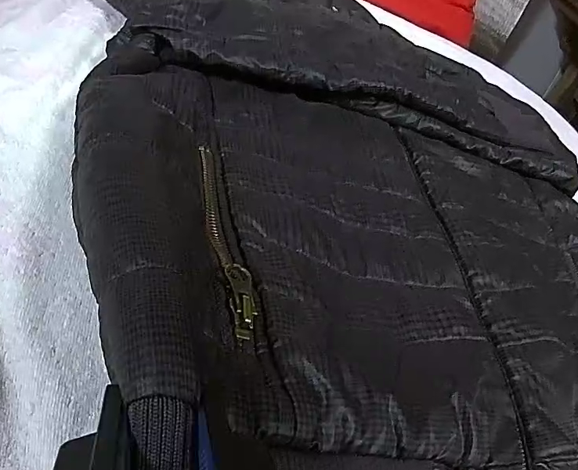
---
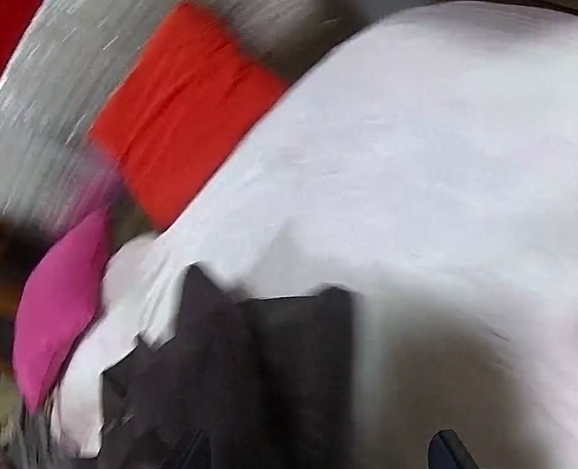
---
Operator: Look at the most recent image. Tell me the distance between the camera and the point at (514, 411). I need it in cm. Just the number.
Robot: 12.7
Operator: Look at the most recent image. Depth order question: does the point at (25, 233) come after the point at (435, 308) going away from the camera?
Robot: yes
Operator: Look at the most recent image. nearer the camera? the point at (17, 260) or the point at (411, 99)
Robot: point at (411, 99)
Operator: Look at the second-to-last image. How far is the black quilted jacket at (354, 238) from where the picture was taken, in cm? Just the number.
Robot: 28.0
